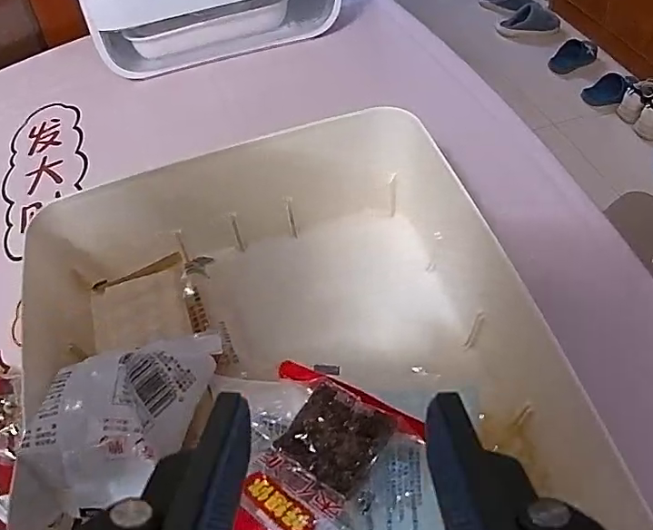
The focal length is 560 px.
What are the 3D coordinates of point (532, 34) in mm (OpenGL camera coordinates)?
(776, 874, -1872)

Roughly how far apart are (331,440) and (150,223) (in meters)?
0.190

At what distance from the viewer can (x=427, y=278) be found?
35.8cm

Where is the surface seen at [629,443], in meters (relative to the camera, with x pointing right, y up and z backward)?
(0.178, -0.106, -0.281)

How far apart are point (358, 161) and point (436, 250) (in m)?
0.076

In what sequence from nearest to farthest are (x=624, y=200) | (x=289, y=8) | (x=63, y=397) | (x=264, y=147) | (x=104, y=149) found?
(x=63, y=397)
(x=264, y=147)
(x=104, y=149)
(x=289, y=8)
(x=624, y=200)

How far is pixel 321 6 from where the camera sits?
518mm

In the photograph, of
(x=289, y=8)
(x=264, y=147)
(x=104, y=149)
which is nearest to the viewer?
(x=264, y=147)

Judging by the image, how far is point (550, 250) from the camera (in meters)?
0.369

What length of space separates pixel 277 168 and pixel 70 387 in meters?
0.189

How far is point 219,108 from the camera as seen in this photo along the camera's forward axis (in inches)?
19.20

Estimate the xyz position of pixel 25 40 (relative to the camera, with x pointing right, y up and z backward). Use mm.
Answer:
(-400, 297, -616)

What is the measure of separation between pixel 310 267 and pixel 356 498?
7.39 inches

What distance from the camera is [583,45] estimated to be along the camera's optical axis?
1.701 m

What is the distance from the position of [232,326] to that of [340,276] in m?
0.077

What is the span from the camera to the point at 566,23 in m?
1.899

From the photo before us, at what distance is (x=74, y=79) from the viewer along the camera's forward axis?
1.791ft

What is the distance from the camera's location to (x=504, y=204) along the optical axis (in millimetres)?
397

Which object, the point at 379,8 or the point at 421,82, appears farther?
the point at 379,8

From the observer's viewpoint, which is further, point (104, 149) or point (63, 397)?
point (104, 149)

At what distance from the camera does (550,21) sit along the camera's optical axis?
1.855 meters

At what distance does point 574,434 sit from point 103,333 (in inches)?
9.48

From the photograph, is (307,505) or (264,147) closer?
(307,505)
